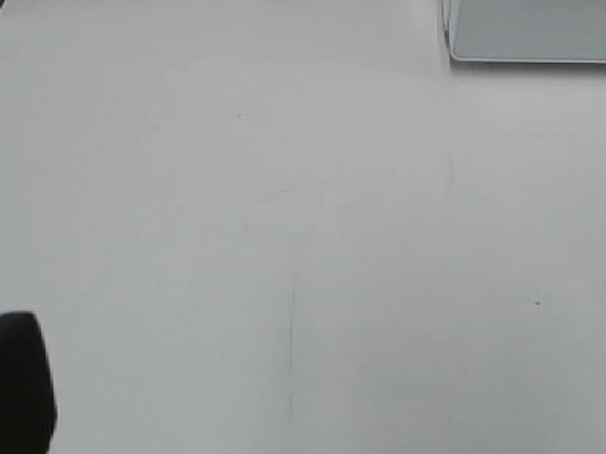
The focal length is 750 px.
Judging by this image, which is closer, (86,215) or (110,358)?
(110,358)

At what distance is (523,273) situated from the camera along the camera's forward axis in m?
0.435

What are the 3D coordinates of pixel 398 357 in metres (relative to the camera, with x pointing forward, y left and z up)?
(0.407, -0.052, -0.070)

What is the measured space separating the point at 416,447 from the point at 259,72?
0.976 ft

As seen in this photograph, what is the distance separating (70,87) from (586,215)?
1.205 feet

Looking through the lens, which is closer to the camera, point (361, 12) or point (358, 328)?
point (358, 328)

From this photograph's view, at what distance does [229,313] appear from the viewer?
0.429 metres

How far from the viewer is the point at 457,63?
0.549m

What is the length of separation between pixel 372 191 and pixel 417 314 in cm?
9.4

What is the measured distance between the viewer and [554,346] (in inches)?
15.97

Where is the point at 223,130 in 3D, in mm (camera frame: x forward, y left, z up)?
(518, 55, 67)

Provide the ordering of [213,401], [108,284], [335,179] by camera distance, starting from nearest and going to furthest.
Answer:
1. [213,401]
2. [108,284]
3. [335,179]

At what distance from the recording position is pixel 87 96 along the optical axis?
54.4cm

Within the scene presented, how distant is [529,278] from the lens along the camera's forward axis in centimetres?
43.3

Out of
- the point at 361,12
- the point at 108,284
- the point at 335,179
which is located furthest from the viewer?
the point at 361,12

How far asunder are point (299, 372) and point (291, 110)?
0.200m

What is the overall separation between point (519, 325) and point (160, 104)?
29.0 cm

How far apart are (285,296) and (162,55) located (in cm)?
23.7

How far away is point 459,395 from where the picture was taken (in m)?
0.392

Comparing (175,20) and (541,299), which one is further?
(175,20)

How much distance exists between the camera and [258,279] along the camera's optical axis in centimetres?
44.2

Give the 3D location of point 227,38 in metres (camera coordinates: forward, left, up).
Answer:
(0.578, 0.058, 0.145)

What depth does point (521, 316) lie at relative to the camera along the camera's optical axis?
418 mm
